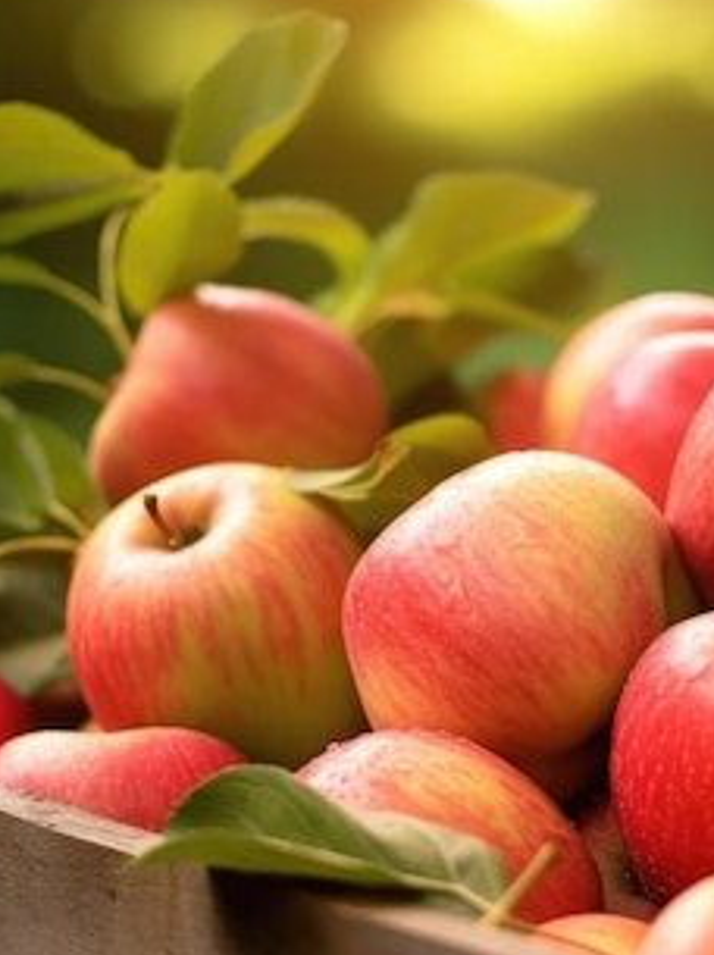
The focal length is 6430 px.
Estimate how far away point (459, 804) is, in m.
1.381
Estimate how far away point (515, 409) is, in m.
1.620
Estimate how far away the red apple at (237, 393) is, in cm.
155.2
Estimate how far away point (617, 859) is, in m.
1.418
